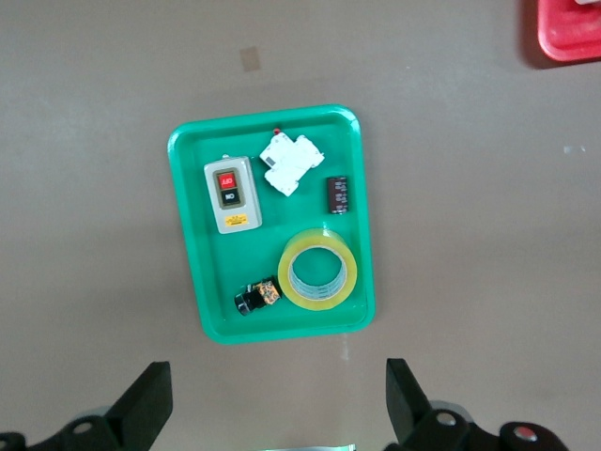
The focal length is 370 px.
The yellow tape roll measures 0.111 m across.
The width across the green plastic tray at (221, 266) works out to 0.264 m.
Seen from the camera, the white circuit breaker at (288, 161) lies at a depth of 0.489 m.
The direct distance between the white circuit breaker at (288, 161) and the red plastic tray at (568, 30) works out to 0.404 m.
